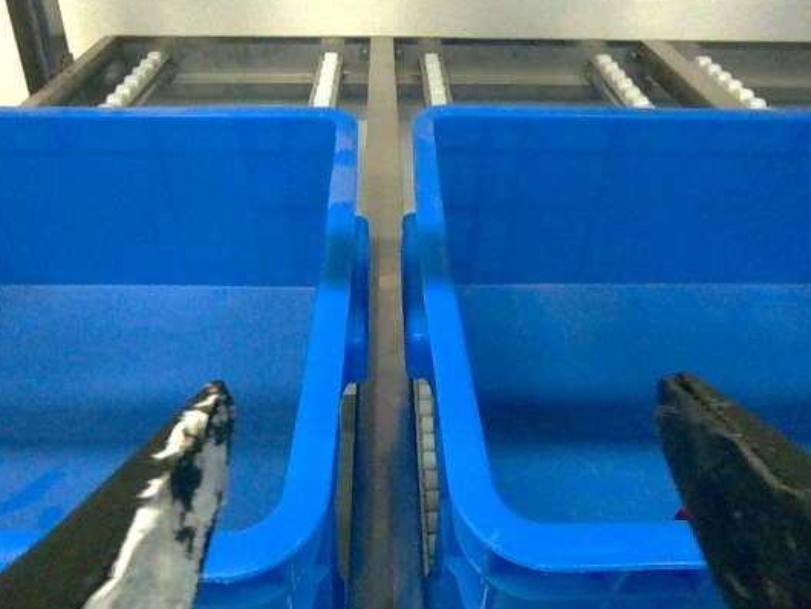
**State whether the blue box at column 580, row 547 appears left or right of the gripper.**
right

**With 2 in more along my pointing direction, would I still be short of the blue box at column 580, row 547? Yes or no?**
no

